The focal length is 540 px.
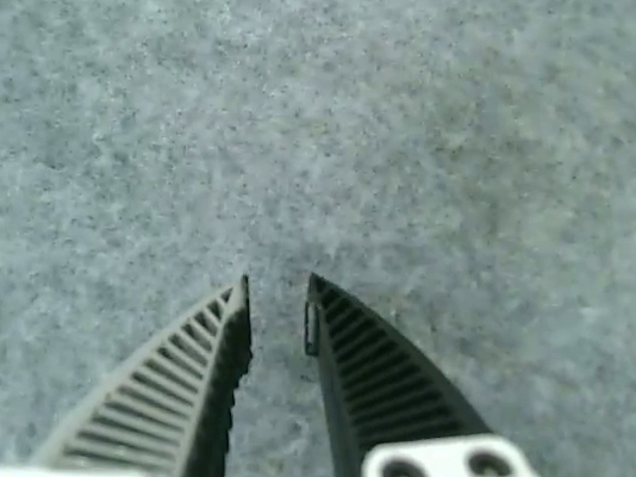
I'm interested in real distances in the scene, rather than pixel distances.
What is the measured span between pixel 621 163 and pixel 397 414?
0.108 m

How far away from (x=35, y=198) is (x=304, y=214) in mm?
71

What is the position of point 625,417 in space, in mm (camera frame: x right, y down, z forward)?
(84, 49, 149)

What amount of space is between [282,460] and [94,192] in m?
0.086

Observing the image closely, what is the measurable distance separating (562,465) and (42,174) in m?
0.159

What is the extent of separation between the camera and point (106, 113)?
5.63 inches

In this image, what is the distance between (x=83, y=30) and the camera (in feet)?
0.472

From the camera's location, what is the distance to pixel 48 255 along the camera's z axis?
0.458ft

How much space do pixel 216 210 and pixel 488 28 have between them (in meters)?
0.091

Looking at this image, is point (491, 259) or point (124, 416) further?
point (491, 259)

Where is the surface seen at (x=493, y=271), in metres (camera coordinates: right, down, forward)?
(0.048, 0.009, 0.148)

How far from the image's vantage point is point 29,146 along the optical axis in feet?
0.463

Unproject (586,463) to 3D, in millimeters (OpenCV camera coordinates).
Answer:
(73, 61, 147)

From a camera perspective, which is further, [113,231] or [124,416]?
[113,231]

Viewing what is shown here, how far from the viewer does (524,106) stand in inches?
5.93

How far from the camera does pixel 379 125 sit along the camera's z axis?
148 millimetres

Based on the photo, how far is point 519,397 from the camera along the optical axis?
0.147m

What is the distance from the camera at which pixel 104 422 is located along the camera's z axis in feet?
0.278

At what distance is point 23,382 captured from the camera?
13.7 cm

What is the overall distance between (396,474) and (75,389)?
0.096m

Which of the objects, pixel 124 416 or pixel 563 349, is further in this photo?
pixel 563 349
